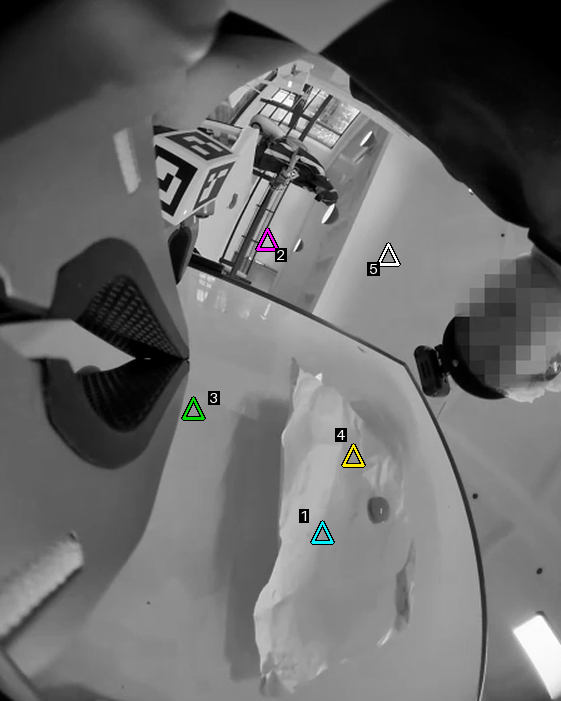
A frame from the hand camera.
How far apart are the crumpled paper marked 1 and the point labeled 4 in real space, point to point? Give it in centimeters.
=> around 9.7 cm
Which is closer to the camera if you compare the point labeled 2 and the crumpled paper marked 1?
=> the crumpled paper marked 1
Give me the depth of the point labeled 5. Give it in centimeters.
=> around 255.6 cm
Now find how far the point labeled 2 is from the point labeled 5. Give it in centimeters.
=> around 301.8 cm
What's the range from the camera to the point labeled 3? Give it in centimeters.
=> around 16.5 cm
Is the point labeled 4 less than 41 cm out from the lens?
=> yes
